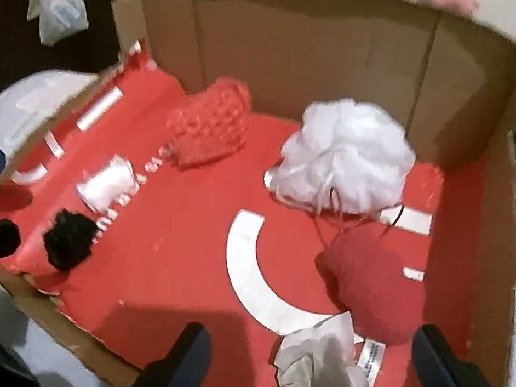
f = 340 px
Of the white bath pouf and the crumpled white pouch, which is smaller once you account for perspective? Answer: The crumpled white pouch.
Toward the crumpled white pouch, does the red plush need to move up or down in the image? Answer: Down.
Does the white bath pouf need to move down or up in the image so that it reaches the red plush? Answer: Down.
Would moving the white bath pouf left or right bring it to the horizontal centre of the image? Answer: Left.
